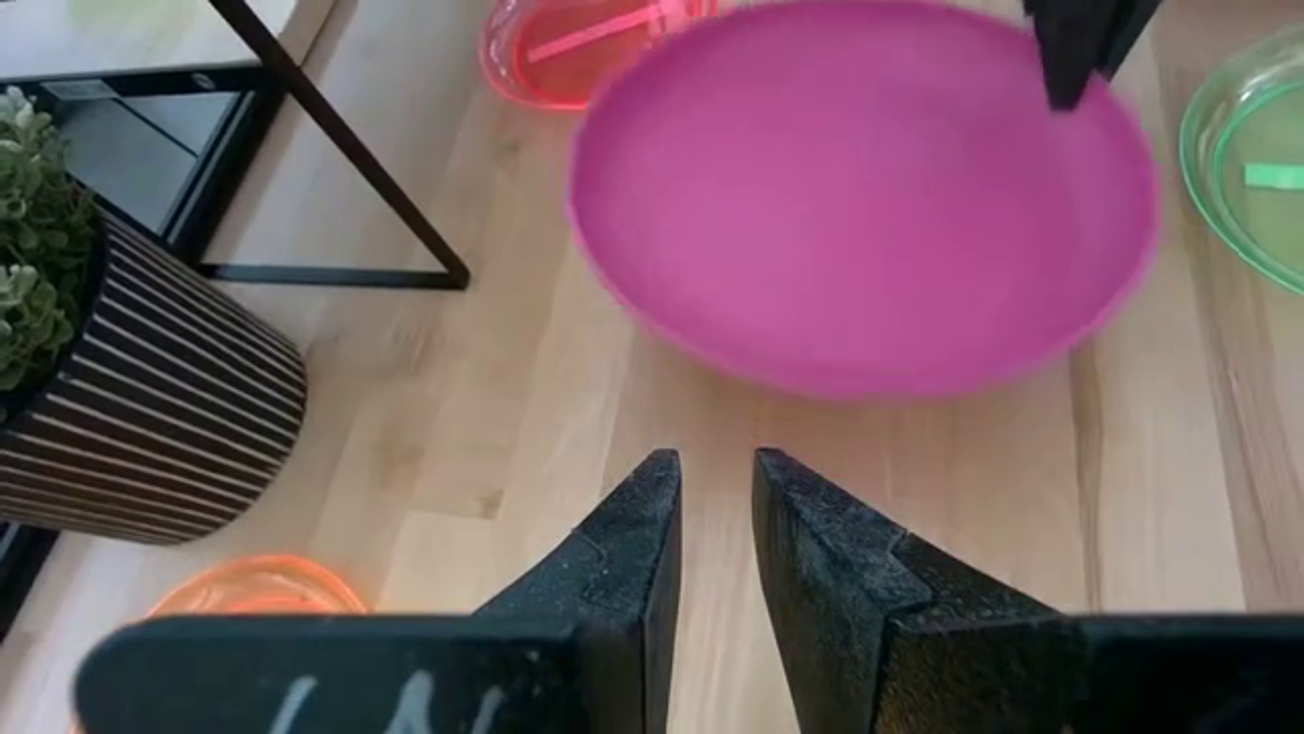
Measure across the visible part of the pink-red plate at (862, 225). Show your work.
Physical size ≈ 18.4 cm
Edges: (571, 199), (1156, 199)
Apparent size = 1156 - 571 = 585 px
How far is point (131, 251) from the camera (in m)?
0.27
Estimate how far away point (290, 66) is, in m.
0.24
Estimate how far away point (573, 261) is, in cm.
34.6
